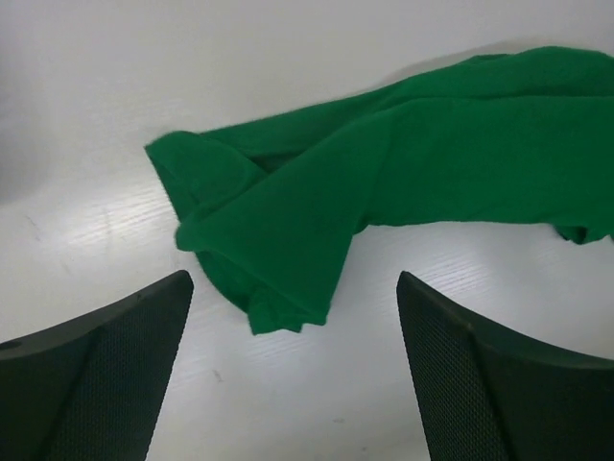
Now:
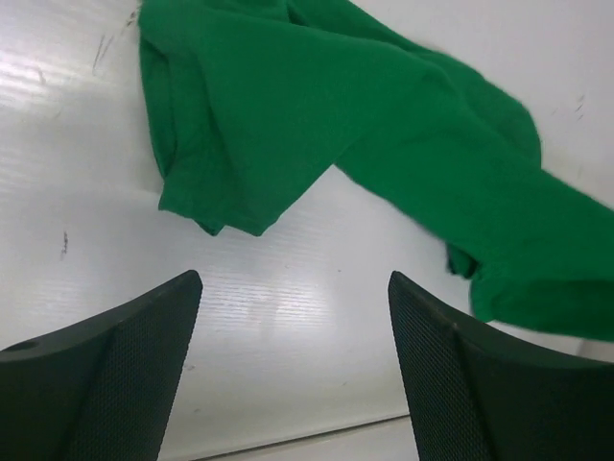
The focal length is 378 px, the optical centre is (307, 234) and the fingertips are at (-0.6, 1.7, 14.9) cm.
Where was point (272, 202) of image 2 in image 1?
[314, 298]
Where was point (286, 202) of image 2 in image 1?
[328, 291]
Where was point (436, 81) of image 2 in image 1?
[411, 112]
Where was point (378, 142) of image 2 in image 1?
[396, 190]
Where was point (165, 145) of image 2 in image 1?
[235, 294]
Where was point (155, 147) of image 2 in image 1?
[230, 298]
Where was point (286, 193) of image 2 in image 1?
[323, 286]
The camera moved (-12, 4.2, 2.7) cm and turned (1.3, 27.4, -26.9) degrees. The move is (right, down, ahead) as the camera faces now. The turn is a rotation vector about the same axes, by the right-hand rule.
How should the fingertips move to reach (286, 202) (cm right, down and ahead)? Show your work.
In image 1: (328, 291)
Lens distortion: small
Without the rotation = (328, 291) rotated by (-1.3, -27.4, 26.9) degrees = (109, 264)
Disparity in x = 109 - 286 = -177 px
Pixels from centre = 109 - 307 = -198 px
Depth = (focal length * move right - pixels from centre * move ahead) / disparity = (378 * (-12) - (-198) * 2.7) / (-177) = (-4536 - (-534.6)) / (-177) = -4001.4 / (-177) = 22.6 cm
Right of the camera = (x - centre x) * depth / focal length = (286 - 307) * 22.6 / 378 = -1.3 cm
Down from the camera = (y - centre y) * depth / focal length = (202 - 234) * 22.6 / 378 = -1.9 cm
From the fingertips = (right, down, depth) - fingertips = (-1.3, -1.9, 22.6) - (-0.6, 1.7, 14.9) = (-0.7, -3.6, 7.7) cm
Would closing now pinch that exact spot? no
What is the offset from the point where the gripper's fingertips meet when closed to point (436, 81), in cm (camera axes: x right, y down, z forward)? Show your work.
In image 1: (411, 112)
Lens distortion: small
Without the rotation = (411, 112) rotated by (-1.3, -27.4, 26.9) degrees = (273, 143)
Disparity in x = 273 - 436 = -163 px
Pixels from centre = 273 - 307 = -34 px
Depth = (focal length * move right - pixels from centre * move ahead) / disparity = (378 * (-12) - (-34) * 2.7) / (-163) = (-4536 - (-91.8)) / (-163) = -4444.2 / (-163) = 27.3 cm
Right of the camera ~ 9.5 cm
Down from the camera ~ -11.1 cm
From the fingertips = (right, down, depth) - fingertips = (9.5, -11.1, 27.3) - (-0.6, 1.7, 14.9) = (10.1, -12.8, 12.4) cm
Would closing now pinch that exact spot? no
